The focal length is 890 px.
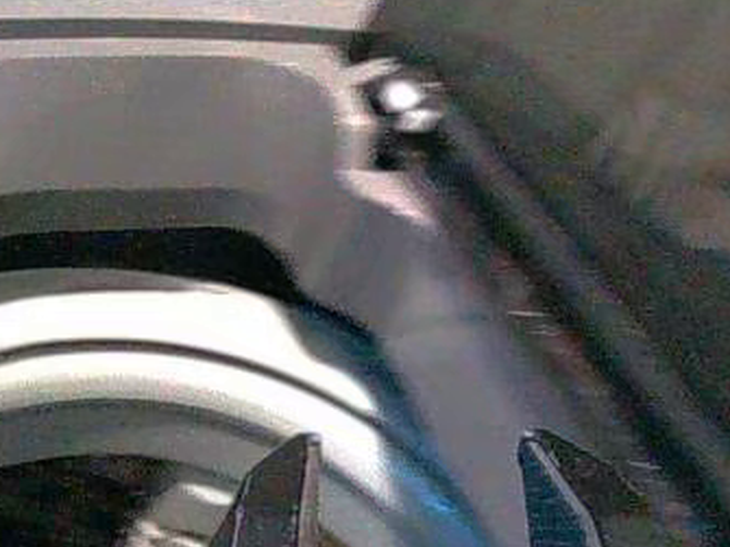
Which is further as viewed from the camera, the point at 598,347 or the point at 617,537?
the point at 598,347

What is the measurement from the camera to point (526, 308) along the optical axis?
34.6cm

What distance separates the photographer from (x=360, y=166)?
1.367 ft

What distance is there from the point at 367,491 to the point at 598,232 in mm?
157

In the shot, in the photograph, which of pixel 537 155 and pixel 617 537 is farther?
pixel 537 155

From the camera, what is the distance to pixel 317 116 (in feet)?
1.378

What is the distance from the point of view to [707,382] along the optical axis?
0.282 meters

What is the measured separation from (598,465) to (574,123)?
25.1 cm

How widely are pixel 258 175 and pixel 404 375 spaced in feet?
0.394

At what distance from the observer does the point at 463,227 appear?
1.242ft

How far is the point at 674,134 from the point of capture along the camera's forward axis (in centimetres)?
29.8

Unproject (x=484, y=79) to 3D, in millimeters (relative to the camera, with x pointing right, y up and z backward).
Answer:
(49, 79, -373)

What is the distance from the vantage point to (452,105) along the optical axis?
391 mm

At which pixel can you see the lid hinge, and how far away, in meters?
(402, 107), 0.408 meters

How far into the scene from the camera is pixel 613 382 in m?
0.306

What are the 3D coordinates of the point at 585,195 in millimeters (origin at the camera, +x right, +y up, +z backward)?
(80, 28, -330)

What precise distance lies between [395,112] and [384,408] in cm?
13.5
